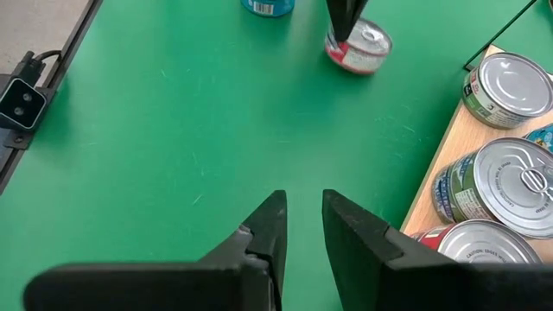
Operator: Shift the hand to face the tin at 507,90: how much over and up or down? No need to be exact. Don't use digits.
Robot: twenty-four centimetres right / one centimetre up
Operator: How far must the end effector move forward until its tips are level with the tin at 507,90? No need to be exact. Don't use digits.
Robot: twenty-one centimetres
